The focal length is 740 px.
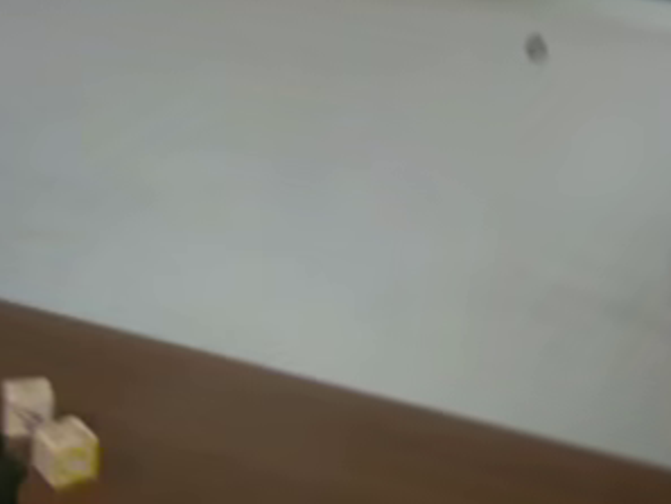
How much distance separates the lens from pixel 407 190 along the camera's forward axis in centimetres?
63.1

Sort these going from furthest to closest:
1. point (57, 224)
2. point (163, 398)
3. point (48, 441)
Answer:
point (57, 224) > point (163, 398) > point (48, 441)

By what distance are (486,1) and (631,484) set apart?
1.375 ft

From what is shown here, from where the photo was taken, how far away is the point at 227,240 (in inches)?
26.86

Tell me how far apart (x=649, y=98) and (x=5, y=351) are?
23.06 inches

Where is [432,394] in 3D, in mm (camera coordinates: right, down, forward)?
(89, 129, 679)

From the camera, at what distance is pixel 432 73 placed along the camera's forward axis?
59.8cm

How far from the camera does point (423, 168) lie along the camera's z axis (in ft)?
2.042

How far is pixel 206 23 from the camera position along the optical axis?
24.81 inches

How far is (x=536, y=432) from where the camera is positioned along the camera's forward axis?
2.191 feet

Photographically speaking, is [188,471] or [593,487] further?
[593,487]

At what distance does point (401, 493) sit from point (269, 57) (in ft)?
1.212

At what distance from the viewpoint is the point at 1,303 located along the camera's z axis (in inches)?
29.32

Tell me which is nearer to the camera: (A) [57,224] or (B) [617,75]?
(B) [617,75]

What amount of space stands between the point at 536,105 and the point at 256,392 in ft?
1.138

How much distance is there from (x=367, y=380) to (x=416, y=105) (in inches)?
10.18

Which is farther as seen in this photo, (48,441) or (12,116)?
(12,116)

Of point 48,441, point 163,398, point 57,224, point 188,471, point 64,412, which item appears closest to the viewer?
point 48,441

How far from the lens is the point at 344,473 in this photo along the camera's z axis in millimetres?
572

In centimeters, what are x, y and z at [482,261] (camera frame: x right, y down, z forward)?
(12.8, 0.7, 63.4)

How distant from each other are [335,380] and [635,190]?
0.318m

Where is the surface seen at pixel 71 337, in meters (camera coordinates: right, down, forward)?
(-0.247, 0.079, 0.702)

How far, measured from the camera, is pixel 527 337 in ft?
2.114
